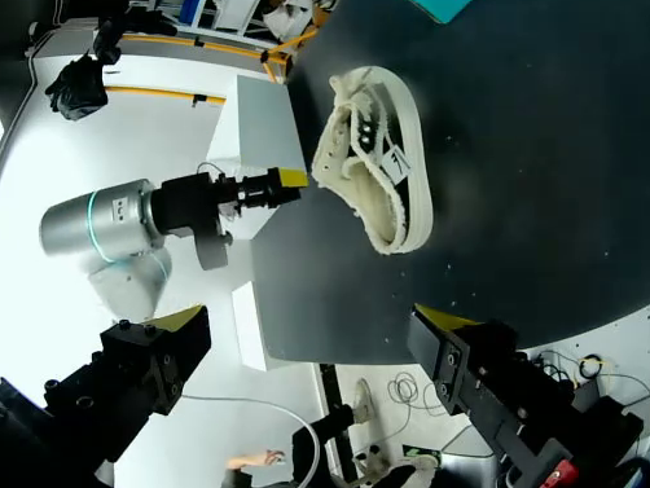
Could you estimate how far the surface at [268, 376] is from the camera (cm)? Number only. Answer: 155.5
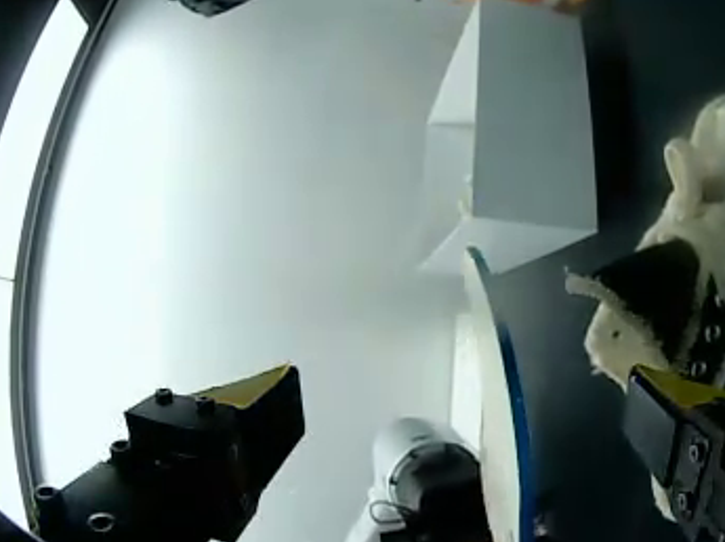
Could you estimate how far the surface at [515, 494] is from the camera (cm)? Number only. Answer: 16.9
